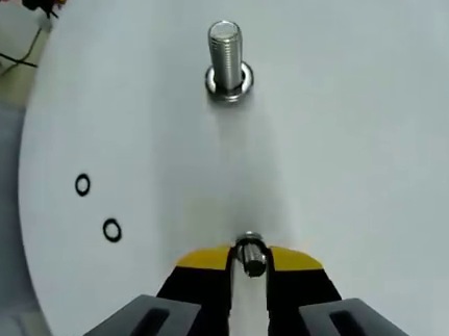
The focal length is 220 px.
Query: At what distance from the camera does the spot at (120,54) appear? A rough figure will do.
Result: 18 cm.
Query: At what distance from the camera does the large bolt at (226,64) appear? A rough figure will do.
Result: 12 cm.
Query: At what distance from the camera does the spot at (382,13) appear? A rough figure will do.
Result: 18 cm.
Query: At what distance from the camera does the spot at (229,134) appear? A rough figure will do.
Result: 16 cm.
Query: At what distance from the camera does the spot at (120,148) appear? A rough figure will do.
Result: 16 cm.
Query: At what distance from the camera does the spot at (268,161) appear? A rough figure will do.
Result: 15 cm.
